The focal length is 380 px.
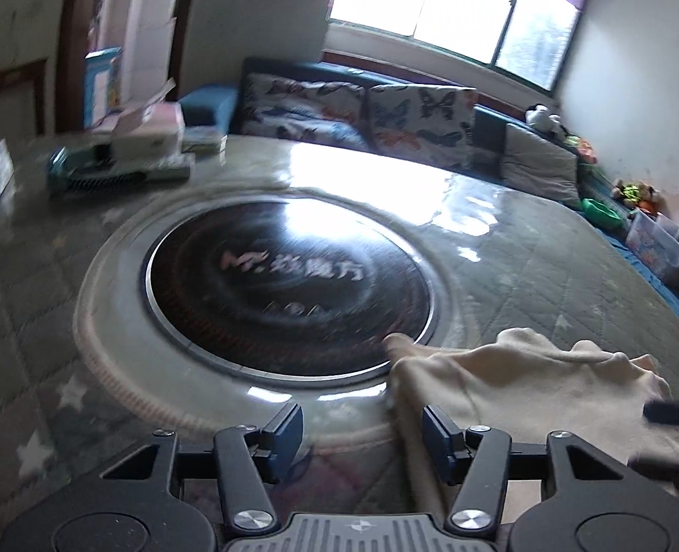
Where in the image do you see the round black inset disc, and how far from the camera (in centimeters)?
(285, 290), 27.2 centimeters

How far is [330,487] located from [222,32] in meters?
2.170

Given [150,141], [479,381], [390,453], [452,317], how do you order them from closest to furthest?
[390,453] < [479,381] < [452,317] < [150,141]

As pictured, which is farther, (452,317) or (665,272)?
(665,272)

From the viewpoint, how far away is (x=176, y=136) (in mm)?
397

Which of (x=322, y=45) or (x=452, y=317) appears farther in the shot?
(x=322, y=45)

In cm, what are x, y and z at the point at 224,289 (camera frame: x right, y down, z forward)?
(-8.2, 0.9, 25.9)

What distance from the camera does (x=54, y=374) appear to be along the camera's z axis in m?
0.164

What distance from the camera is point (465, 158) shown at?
6.500ft

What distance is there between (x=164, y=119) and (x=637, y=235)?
2.306 meters

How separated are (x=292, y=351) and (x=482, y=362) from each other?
11.9cm

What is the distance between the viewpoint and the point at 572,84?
2.440 metres

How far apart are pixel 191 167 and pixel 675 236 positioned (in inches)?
88.58

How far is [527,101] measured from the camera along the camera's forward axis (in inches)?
103.53

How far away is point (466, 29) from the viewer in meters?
2.377

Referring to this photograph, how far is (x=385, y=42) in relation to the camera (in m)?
2.313

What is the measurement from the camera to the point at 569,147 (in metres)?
2.151

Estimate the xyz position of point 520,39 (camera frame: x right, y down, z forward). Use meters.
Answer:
(1.439, -2.042, 2.402)
